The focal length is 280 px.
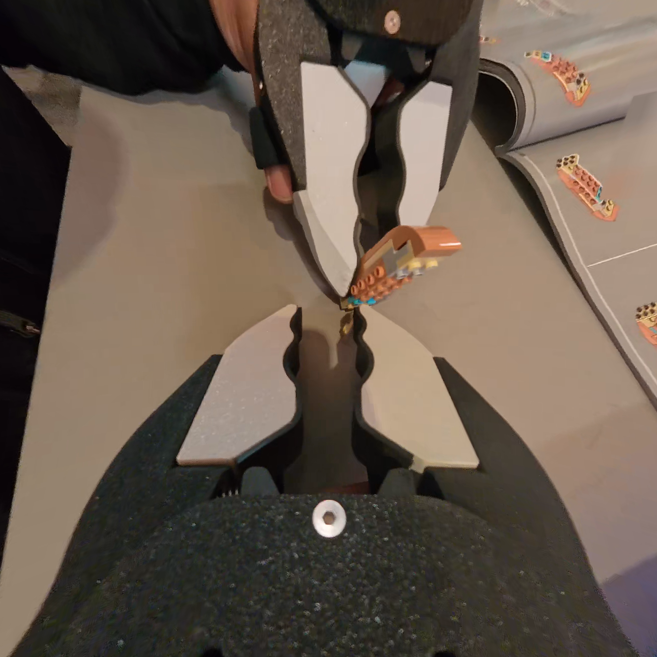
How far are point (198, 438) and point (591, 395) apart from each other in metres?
0.19

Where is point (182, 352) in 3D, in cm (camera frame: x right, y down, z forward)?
(-8.3, 1.4, 15.7)

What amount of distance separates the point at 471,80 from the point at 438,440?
0.15 meters

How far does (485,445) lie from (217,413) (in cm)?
6.8

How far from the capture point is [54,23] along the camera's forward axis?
180mm

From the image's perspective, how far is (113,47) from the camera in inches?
7.30

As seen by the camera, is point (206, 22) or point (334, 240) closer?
point (334, 240)

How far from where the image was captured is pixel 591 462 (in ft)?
0.46

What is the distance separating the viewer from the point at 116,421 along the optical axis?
0.481 feet

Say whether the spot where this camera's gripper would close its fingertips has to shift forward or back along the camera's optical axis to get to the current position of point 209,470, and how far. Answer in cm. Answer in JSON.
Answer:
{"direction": "back", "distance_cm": 8.3}

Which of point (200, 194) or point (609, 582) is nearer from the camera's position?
point (609, 582)

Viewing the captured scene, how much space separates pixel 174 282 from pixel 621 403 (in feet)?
0.86

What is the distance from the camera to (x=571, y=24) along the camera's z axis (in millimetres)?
210

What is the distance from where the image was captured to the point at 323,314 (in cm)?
16.3

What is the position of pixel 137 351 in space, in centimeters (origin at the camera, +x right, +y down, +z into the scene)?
(-10.9, 1.3, 15.7)

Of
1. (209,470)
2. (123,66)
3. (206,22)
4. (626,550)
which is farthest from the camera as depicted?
(123,66)

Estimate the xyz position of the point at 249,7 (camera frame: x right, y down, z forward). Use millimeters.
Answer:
(-30, -122, 105)

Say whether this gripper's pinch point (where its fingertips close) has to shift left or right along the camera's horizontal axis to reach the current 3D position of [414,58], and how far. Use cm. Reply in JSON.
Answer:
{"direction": "right", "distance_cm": 3.4}

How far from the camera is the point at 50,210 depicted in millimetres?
184

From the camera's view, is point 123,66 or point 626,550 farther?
point 123,66

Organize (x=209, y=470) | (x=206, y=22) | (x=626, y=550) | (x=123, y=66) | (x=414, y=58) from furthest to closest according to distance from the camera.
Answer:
(x=123, y=66), (x=206, y=22), (x=626, y=550), (x=414, y=58), (x=209, y=470)

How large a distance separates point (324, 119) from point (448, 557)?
0.436ft

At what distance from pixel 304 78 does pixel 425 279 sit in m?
0.12

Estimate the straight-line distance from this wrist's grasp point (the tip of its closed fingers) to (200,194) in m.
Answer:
0.13

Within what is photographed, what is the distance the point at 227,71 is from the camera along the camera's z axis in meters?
0.22

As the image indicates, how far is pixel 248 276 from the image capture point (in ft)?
0.56

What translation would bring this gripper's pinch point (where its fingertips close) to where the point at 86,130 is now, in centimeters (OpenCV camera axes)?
(-17.7, -13.5, 5.8)
